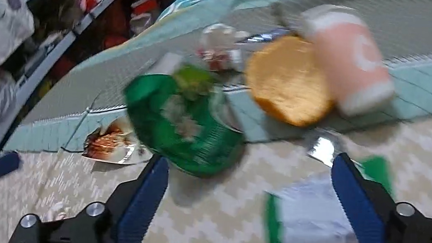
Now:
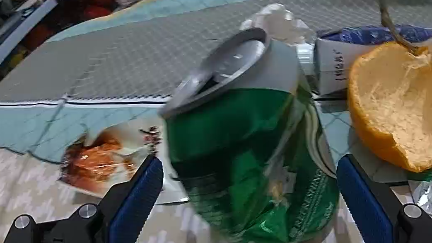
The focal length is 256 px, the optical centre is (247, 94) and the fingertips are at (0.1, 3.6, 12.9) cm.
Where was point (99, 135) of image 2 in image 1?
[109, 126]
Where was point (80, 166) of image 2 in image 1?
[96, 144]
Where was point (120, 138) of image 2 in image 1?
[122, 126]
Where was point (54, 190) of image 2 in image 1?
[79, 168]
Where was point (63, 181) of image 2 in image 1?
[84, 156]
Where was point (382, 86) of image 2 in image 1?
[286, 69]
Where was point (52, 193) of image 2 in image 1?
[78, 170]
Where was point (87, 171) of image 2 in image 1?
[100, 147]
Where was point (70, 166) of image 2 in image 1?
[89, 146]
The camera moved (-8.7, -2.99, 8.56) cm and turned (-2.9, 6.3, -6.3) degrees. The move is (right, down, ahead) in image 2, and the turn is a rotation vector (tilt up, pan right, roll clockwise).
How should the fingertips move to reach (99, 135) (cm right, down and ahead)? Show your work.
Same point in image 1: (109, 126)
Lens distortion: too large to triangulate
Depth ≈ 18.9 cm
Right of the camera ≈ -12.6 cm
Down from the camera ≈ 3.5 cm
Offset = (right, down, depth) − fingertips = (-12.6, 3.5, 18.9) − (0.1, 3.6, 12.9) = (-12.7, -0.1, 6.0) cm
Between the fingers? no
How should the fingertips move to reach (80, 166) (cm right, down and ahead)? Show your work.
Same point in image 1: (96, 144)
Lens distortion: too large to triangulate
Depth ≈ 16.1 cm
Right of the camera ≈ -12.9 cm
Down from the camera ≈ 5.5 cm
Offset = (right, down, depth) − fingertips = (-12.9, 5.5, 16.1) − (0.1, 3.6, 12.9) = (-13.0, 1.9, 3.2) cm
Between the fingers? no
